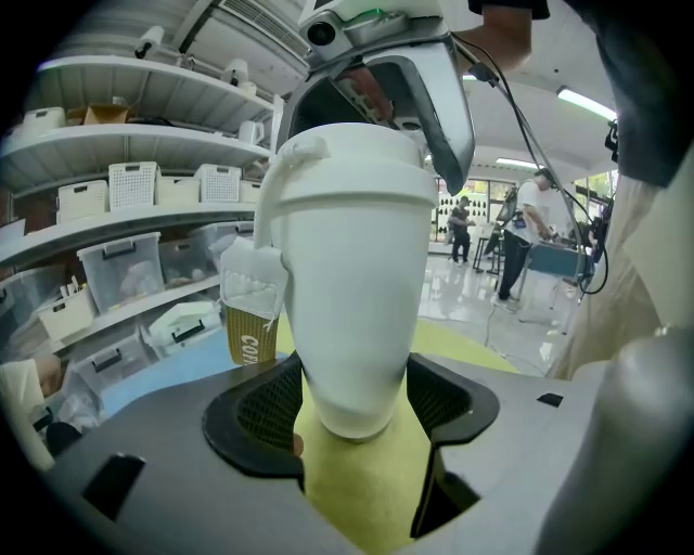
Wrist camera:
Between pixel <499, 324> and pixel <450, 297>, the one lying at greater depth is pixel <450, 297>.
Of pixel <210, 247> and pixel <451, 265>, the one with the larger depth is pixel <451, 265>.
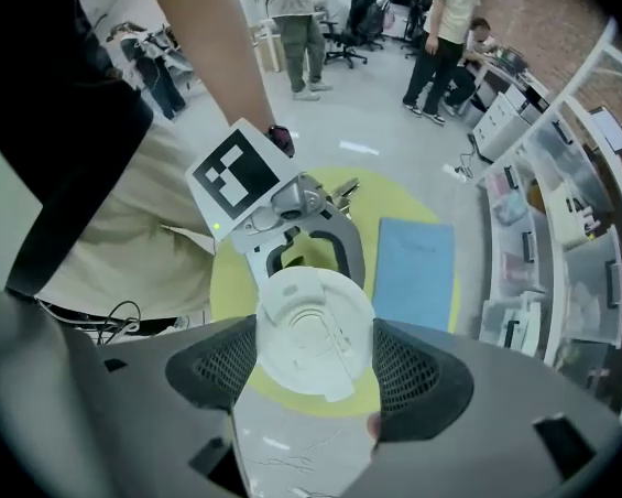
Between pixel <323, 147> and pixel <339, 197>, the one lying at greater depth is pixel <323, 147>.
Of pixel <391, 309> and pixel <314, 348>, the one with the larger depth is pixel <391, 309>.
